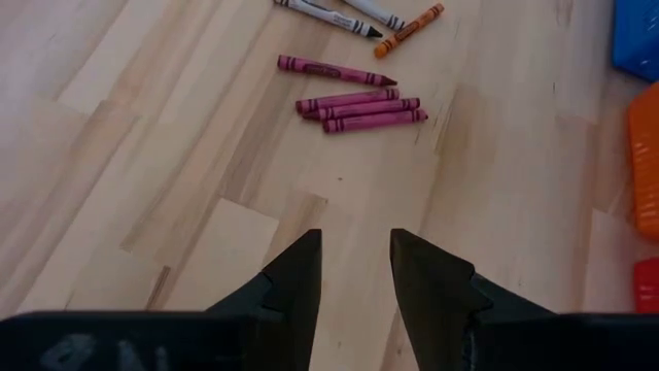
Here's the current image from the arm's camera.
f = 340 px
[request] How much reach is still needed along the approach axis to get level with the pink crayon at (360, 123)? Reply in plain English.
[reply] Ignoring sideways offset, the pink crayon at (360, 123) is ahead of the fingertips along the tool axis by 0.149 m.
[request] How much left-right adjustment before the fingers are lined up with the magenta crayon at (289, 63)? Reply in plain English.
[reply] Seen from the wrist camera, the magenta crayon at (289, 63) is offset from the fingertips by 0.042 m to the left.
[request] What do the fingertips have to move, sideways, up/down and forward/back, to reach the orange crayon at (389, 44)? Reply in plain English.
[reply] Expressed in the hand's own frame, the displacement to the orange crayon at (389, 44) is 0.036 m to the right, 0.073 m up and 0.194 m forward.
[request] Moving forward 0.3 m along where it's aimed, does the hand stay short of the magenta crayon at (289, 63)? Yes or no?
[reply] no
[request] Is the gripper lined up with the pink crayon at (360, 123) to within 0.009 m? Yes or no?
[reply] no
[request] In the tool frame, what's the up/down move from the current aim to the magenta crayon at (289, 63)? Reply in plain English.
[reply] On the wrist cam picture, the magenta crayon at (289, 63) is away from where the fingers aim, vertically, by 0.058 m up.
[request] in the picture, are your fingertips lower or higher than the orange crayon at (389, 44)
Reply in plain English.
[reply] In the picture, the fingertips appear lower than the orange crayon at (389, 44).
